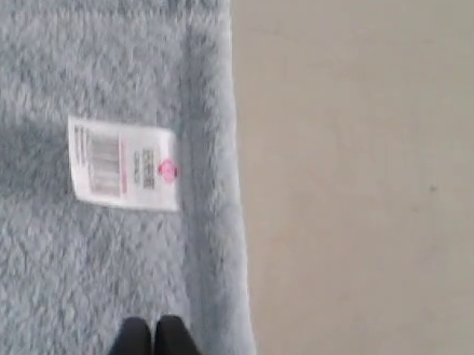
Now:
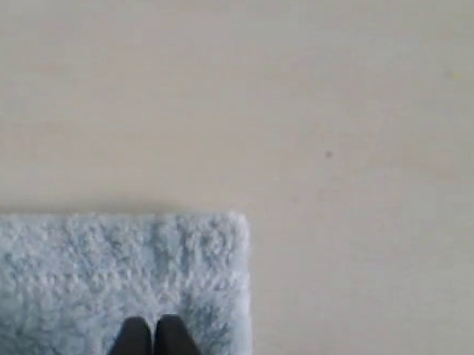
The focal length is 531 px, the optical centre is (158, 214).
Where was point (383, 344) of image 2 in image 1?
[314, 34]
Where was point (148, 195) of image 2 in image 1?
out of view
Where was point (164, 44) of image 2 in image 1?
out of view
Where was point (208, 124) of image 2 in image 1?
out of view
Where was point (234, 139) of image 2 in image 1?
out of view
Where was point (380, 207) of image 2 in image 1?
out of view
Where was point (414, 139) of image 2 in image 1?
out of view
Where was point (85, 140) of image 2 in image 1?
out of view
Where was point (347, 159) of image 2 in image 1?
out of view
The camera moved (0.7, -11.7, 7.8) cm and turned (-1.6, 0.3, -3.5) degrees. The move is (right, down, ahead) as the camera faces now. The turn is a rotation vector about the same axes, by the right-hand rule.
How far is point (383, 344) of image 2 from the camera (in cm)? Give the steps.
In image 1: (314, 34)
Lens distortion: small
With the camera's turn undone = (314, 34) rotated by (1.6, -0.3, 3.5) degrees = (324, 28)
Shift in y = 28 − 344 = -316 px
Pixels from centre = 28 − 214 = -186 px
Depth = (focal length × move down − pixels from centre × move ahead) ÷ shift = (531 × (-11.7) − (-186) × 7.8) ÷ (-316) = (-6212.7 − (-1450.8)) ÷ (-316) = -4761.9 ÷ (-316) = 15.1 cm
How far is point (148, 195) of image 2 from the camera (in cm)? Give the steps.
In image 1: out of view, so can't triangulate
Estimated depth ≈ 14.8 cm
